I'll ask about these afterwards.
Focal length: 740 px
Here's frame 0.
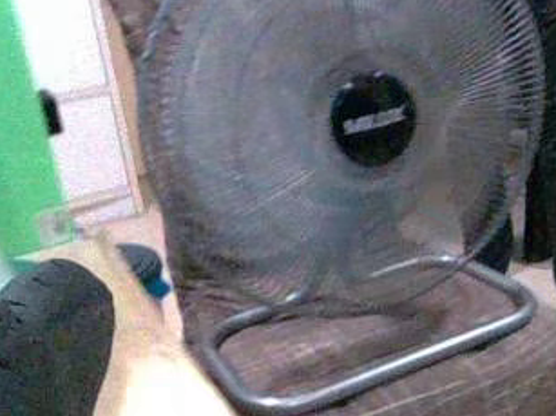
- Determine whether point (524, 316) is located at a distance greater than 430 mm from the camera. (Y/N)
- Y.
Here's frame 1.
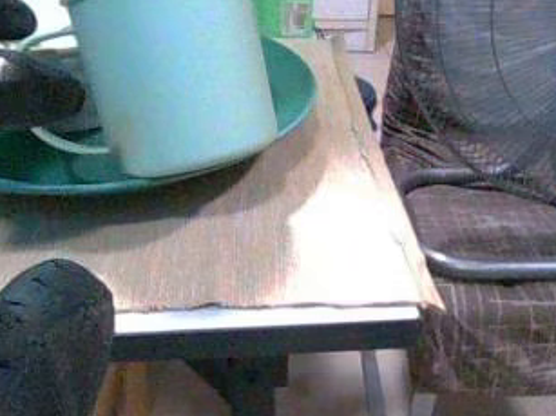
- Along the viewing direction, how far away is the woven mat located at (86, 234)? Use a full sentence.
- From the viewpoint of this photo, the woven mat located at (86, 234) is 334 mm away.
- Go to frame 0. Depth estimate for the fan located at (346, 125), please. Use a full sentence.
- The fan located at (346, 125) sits 707 mm from the camera.
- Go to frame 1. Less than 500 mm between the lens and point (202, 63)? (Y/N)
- Y.
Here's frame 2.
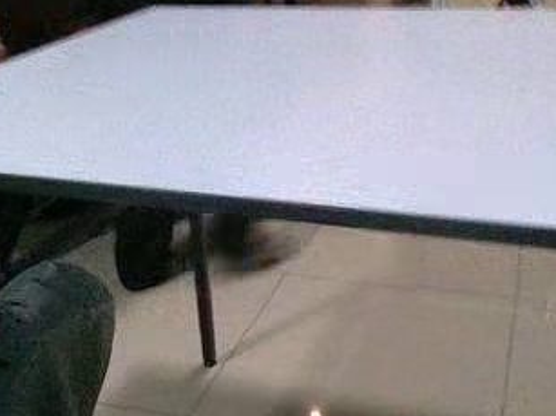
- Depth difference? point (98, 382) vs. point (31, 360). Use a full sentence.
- Along the viewing axis, point (98, 382) lies beyond point (31, 360) by 21 mm.
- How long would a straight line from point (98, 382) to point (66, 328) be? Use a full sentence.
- A string stretched from point (98, 382) to point (66, 328) would measure 14 mm.
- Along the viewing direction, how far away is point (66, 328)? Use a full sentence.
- Seen from the camera, point (66, 328) lies at a depth of 88 mm.
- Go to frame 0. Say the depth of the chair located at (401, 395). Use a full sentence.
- As far as I can tell, the chair located at (401, 395) is 766 mm from the camera.
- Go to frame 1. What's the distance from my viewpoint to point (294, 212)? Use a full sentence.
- The range from the camera to point (294, 212) is 352 mm.
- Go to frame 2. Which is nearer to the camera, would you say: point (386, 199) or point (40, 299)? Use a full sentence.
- Looking at point (386, 199) and point (40, 299), what sits nearer the lens is point (40, 299).
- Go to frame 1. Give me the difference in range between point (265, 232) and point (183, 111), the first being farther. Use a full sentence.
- Subtracting the depth of point (183, 111) from that of point (265, 232) gives 45 mm.
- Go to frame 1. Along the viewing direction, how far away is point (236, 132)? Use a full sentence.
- The estimated depth of point (236, 132) from the camera is 304 mm.
